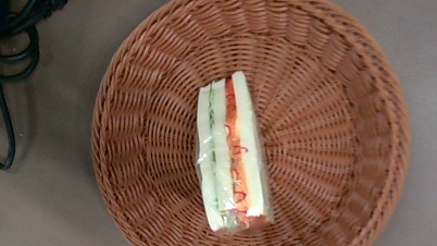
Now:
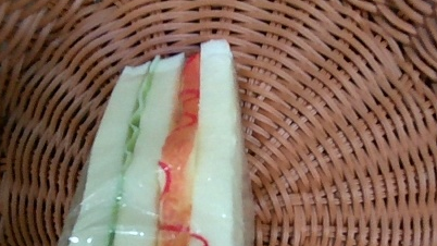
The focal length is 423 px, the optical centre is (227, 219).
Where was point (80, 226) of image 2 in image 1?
[201, 151]
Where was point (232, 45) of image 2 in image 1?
[244, 70]
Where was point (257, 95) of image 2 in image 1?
[257, 90]
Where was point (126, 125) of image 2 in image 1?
[208, 113]
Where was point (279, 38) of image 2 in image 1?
[264, 63]
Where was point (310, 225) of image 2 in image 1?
[289, 143]
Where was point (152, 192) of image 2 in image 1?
[224, 135]
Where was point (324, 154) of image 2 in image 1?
[290, 111]
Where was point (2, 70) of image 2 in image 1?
[144, 97]
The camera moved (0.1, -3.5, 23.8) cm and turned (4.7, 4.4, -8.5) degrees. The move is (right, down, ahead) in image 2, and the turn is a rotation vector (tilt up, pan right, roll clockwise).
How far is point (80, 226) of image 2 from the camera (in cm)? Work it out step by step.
In image 1: (201, 151)
Lens distortion: small
Corrected for the turn = (201, 151) rotated by (-4.7, -4.4, 8.5) degrees = (176, 180)
Disparity in x = 176 - 80 = 96 px
Pixels from centre = 176 - 227 = -51 px
Depth = (focal length · move right - pixels from centre · move ahead) / disparity = (423 · 0.1 - (-51) · 23.8) / 96 = (42.3 - (-1213.8)) / 96 = 1256.1 / 96 = 13.1 cm
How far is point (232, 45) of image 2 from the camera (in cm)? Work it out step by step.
In image 1: (244, 70)
Lens distortion: small
Corrected for the turn = (244, 70) rotated by (-4.7, -4.4, 8.5) degrees = (230, 110)
Disparity in y = 110 - 45 = 65 px
Pixels from centre = 110 - 219 = -109 px
Depth = (focal length · move down - pixels from centre · move ahead) / disparity = (423 · (-3.5) - (-109) · 23.8) / 65 = (-1480.5 - (-2594.2)) / 65 = 1113.7 / 65 = 17.1 cm
